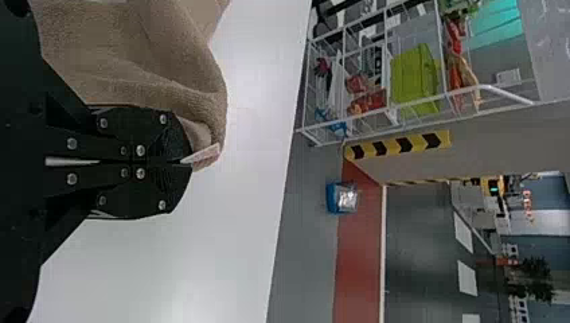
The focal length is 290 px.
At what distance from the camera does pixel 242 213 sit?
0.437 metres

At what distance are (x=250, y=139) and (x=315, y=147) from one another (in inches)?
66.12

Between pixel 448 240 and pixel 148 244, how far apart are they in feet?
19.139

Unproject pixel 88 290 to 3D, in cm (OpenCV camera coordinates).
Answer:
(-19.2, 12.4, 27.6)

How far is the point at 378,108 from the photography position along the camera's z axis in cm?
169.7

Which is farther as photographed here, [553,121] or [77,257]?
[553,121]

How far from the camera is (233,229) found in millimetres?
420

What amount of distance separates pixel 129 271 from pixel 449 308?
5.486m

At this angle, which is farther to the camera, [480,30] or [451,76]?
[480,30]

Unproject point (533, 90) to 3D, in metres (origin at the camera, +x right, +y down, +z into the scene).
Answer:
(1.454, -0.414, 1.726)

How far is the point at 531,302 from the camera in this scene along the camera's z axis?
9.514 m

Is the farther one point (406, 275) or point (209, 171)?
point (406, 275)

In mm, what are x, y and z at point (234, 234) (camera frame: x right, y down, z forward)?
(-79, 108, 421)

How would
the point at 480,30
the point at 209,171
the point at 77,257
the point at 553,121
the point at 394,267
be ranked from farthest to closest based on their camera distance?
the point at 394,267
the point at 480,30
the point at 553,121
the point at 209,171
the point at 77,257

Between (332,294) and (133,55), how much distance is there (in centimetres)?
209.6

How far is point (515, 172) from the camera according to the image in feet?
7.521

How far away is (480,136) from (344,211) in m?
1.041

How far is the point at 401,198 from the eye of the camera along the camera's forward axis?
3533 millimetres

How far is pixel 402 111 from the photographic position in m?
1.593

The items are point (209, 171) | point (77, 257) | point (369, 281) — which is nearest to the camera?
point (77, 257)

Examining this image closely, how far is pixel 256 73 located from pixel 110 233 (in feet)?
1.086

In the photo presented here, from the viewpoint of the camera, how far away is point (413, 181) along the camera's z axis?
278.2 cm

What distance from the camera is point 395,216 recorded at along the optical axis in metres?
3.279
